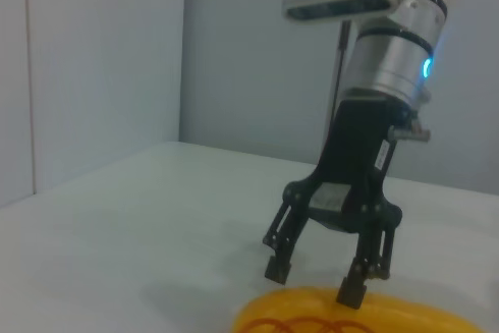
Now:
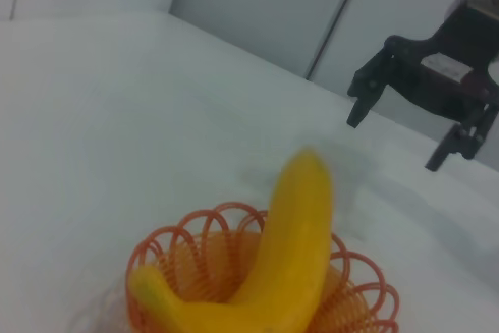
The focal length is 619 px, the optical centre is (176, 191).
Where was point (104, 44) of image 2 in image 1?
[122, 190]
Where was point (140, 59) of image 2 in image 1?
[157, 194]
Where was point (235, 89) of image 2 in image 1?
[253, 195]
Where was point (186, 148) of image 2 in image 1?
[216, 269]
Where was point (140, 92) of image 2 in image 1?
[162, 226]
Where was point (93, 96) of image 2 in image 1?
[119, 243]
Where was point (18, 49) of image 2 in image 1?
[44, 219]
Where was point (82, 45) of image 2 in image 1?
[102, 197]
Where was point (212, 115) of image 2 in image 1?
[235, 229]
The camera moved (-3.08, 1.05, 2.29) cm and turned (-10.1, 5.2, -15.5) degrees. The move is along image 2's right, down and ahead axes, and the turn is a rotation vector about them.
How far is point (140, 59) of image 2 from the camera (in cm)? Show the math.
In image 1: (157, 194)
Lens distortion: small
With the camera's turn undone = (157, 194) rotated by (10.1, -5.2, 15.5) degrees = (115, 72)
Shift in x = 115 − 140 = -25 px
Pixels from centre = 115 − 176 = -61 px
Depth = (focal length × move right − pixels from centre × move ahead) ÷ shift = (619 × (-3.08) − (-61) × 2.29) ÷ (-25) = (-1906.52 − (-139.69)) ÷ (-25) = -1766.83 ÷ (-25) = 70.7 cm
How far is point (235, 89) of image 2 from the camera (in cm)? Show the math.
In image 1: (253, 195)
Lens distortion: small
With the camera's turn undone = (253, 195) rotated by (10.1, -5.2, 15.5) degrees = (208, 100)
Shift in x = 208 − 235 = -27 px
Pixels from centre = 208 − 176 = 32 px
Depth = (focal length × move right − pixels from centre × move ahead) ÷ shift = (619 × (-3.08) − 32 × 2.29) ÷ (-27) = (-1906.52 − 73.28) ÷ (-27) = -1979.8 ÷ (-27) = 73.3 cm
